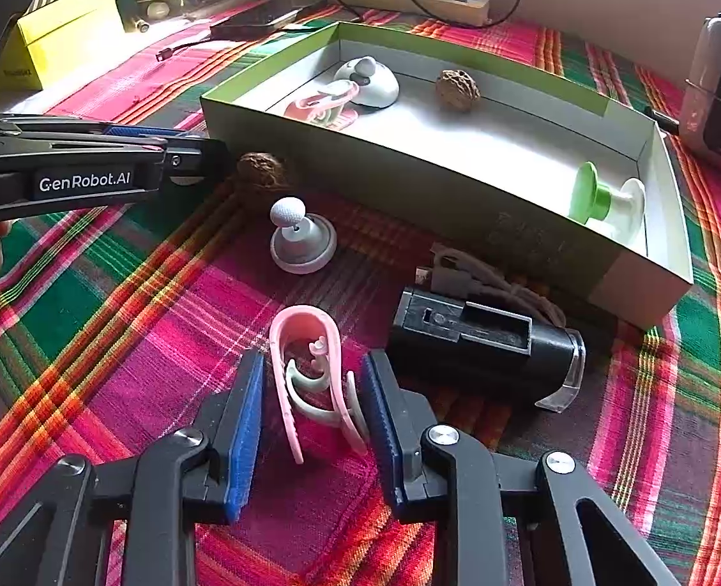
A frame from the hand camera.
Operator: The spot at pixel x=409, y=507 from the spot at pixel x=385, y=163, distance? I need it in inches. No need to be exact.
Robot: 5
Operator: The spot at pixel x=202, y=499 from the spot at pixel x=11, y=172, distance? I need it in inches. No need to be exact.
Robot: 4
Operator: The spot at pixel x=272, y=549 from the spot at pixel x=150, y=117, distance? I need it in inches. No need to be exact.
Robot: 11
Operator: Tell me the distance from the viewpoint to the spot at pixel x=11, y=172. I need it in inches. No need to be exact.
Robot: 3
Operator: Which is nearer in depth, the spot at pixel x=272, y=549 or the spot at pixel x=150, y=117?
Robot: spot at pixel x=272, y=549
Operator: Which is the far one, the spot at pixel x=409, y=507 or the spot at pixel x=385, y=163?
Robot: spot at pixel x=385, y=163
